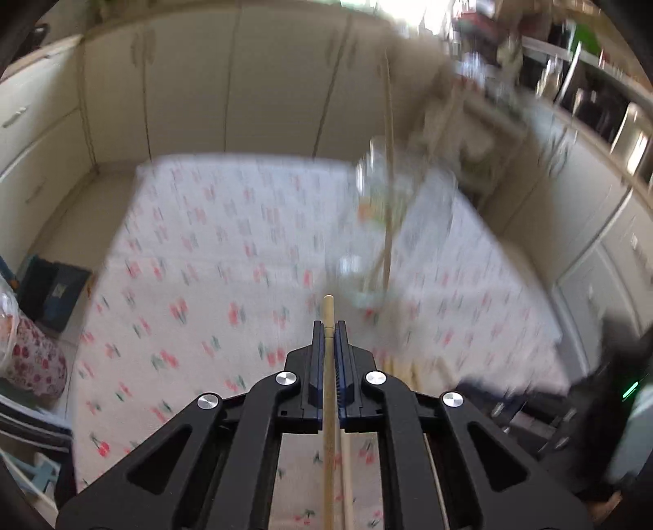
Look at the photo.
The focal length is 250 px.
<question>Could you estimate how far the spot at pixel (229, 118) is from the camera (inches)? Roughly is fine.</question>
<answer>Roughly 31 inches from the viewpoint.</answer>
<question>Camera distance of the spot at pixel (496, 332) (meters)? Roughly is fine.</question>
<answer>The spot at pixel (496, 332) sits about 0.23 meters away.</answer>
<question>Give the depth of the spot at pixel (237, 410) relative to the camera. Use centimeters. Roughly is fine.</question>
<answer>6 centimeters.</answer>
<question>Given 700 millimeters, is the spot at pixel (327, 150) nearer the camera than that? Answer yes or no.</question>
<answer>No.</answer>
